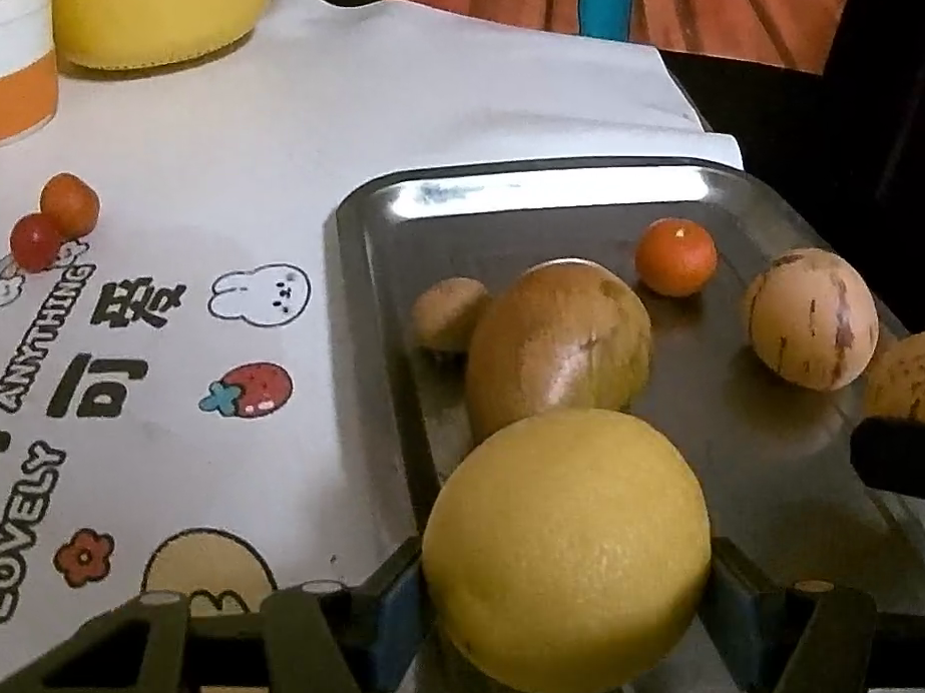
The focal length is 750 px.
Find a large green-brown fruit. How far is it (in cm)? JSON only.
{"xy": [561, 344], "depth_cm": 19.8}
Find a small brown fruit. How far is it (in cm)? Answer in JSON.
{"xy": [448, 311], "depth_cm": 24.5}
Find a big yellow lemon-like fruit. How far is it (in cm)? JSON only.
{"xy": [567, 551], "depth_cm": 12.0}
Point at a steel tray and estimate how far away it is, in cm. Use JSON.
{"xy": [561, 189], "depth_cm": 34.3}
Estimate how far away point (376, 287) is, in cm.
27.2
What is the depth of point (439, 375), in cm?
24.9
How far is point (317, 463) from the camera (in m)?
0.21
